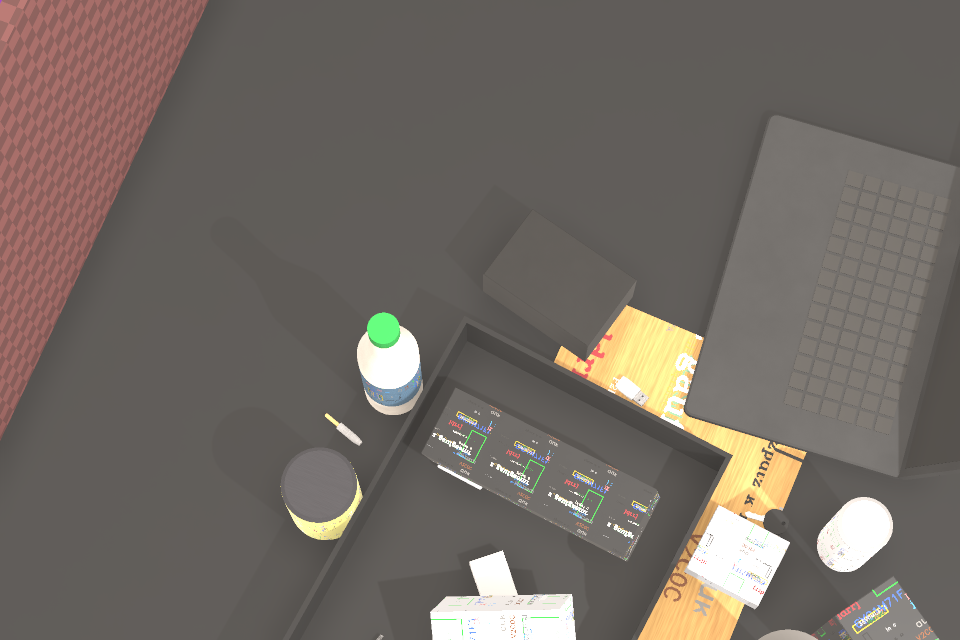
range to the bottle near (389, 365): 2.00 m.
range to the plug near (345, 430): 2.15 m.
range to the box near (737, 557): 2.09 m.
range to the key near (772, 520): 2.13 m.
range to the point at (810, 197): 2.21 m.
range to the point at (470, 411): 2.06 m.
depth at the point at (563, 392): 2.16 m.
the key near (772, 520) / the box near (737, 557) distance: 0.06 m.
